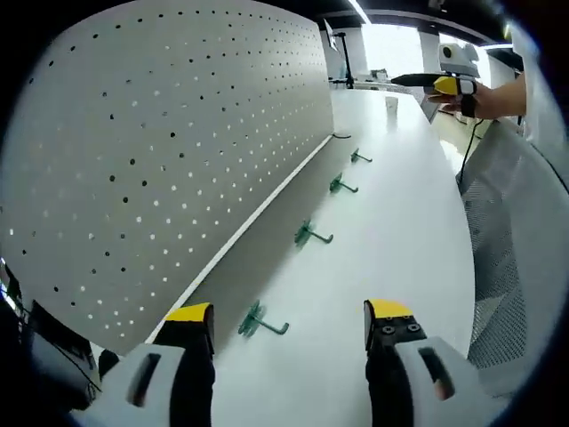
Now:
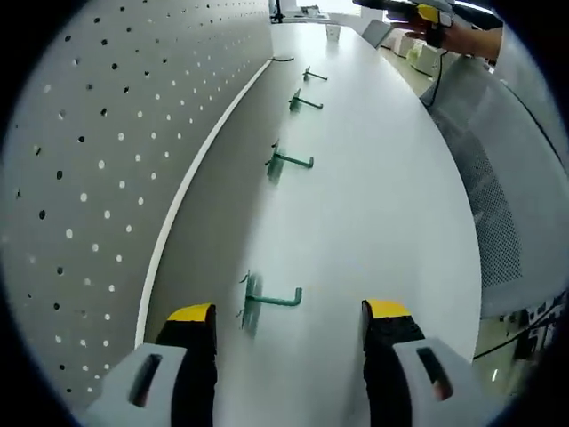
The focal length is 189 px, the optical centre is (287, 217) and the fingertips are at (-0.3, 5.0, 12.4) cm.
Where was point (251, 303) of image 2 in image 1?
[252, 322]
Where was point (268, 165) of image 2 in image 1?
[297, 236]
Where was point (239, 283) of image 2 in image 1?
[248, 308]
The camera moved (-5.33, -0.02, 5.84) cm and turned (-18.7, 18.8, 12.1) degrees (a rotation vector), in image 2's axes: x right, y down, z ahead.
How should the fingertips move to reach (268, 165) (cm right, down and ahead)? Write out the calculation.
Same point in image 1: (297, 236)
Lens distortion: small
Without the rotation = (297, 236) rotated by (18.7, -18.8, -12.1) degrees = (230, 177)
Shift in x = 230 - 268 = -38 px
Pixels from centre = 230 - 287 = -57 px
Depth = (focal length × move right - pixels from centre × move ahead) / shift = (189 × (-5.33) - (-57) × 5.84) / (-38) = (-1007.37 - (-332.88)) / (-38) = -674.49 / (-38) = 17.7 cm
Right of the camera = (x - centre x) × depth / focal length = (268 - 287) × 17.7 / 189 = -1.8 cm
Down from the camera = (y - centre y) × depth / focal length = (165 - 217) × 17.7 / 189 = -4.9 cm
From the fingertips = (right, down, depth) - fingertips = (-1.8, -4.9, 17.7) - (-0.3, 5.0, 12.4) = (-1.5, -9.9, 5.3) cm
Between the fingers? no
